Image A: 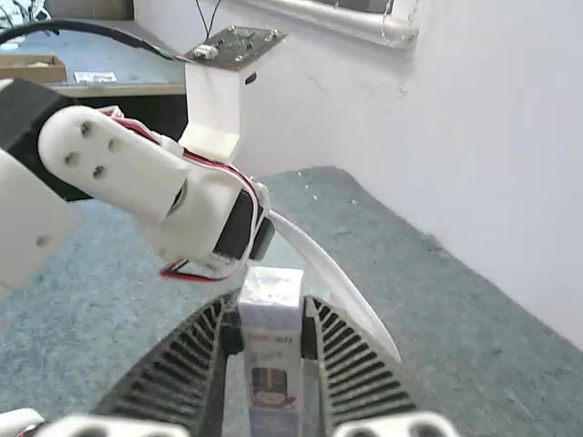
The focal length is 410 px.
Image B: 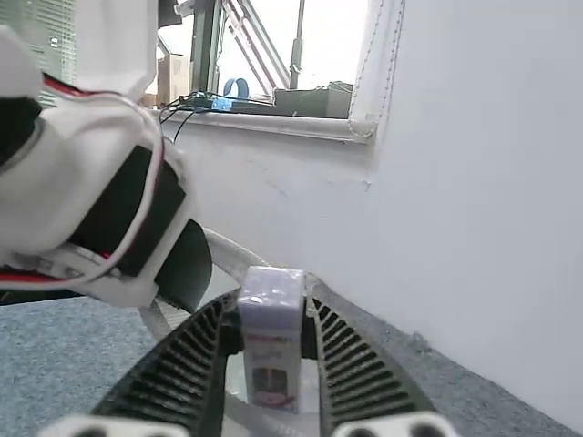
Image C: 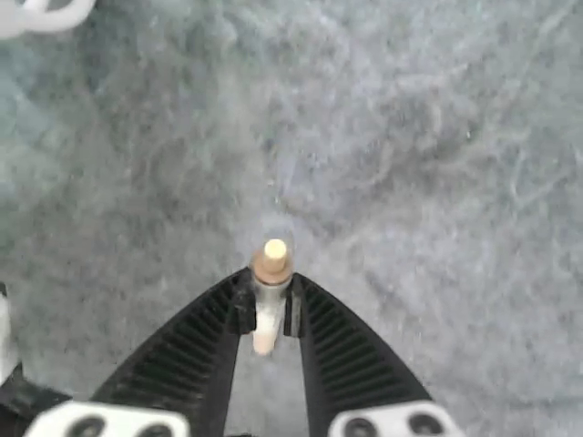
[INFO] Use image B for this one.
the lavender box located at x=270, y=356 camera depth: 125 millimetres
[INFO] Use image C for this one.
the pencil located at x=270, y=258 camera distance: 118 millimetres
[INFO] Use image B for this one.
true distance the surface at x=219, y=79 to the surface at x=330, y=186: 943 millimetres
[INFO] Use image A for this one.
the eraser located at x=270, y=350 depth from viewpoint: 122 millimetres
